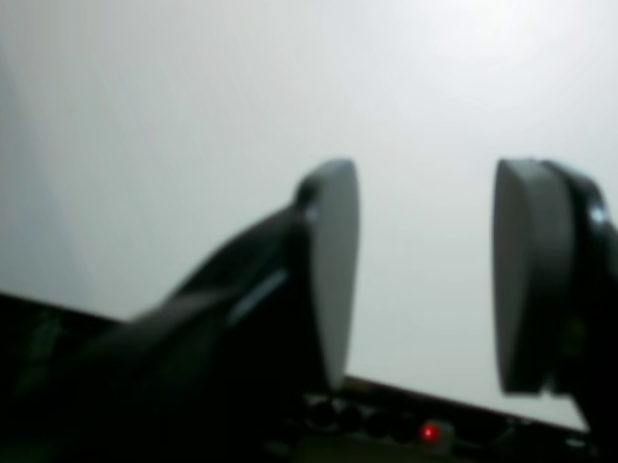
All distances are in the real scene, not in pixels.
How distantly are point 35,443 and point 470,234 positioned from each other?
17.6 centimetres

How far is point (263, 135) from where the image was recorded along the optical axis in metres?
0.232

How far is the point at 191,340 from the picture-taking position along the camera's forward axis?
0.073m

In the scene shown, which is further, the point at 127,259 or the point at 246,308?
the point at 127,259

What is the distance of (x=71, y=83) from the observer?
0.251 metres

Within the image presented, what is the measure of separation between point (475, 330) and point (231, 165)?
115 millimetres

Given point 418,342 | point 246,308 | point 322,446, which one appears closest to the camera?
point 246,308

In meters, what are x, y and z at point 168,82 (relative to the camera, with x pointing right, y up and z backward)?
(-0.055, 0.061, -0.243)

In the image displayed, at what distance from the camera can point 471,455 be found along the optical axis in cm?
84.6

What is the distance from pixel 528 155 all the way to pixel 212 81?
0.132m

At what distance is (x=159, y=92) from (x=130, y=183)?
0.039m

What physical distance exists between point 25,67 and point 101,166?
5.5 centimetres

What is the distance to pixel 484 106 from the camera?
8.52 inches

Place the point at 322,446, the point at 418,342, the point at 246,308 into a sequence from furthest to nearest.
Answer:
the point at 322,446, the point at 418,342, the point at 246,308

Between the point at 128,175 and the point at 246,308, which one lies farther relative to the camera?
the point at 128,175

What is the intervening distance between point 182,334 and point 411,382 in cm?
14.7

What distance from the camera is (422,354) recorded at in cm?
20.4

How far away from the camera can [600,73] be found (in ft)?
0.688

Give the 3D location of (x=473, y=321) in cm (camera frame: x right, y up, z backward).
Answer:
(6.2, -3.4, -20.3)

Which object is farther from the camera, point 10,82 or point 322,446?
point 322,446

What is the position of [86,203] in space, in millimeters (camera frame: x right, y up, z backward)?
(-83, 11, -240)

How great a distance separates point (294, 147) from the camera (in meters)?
0.228

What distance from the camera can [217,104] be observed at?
9.36 inches
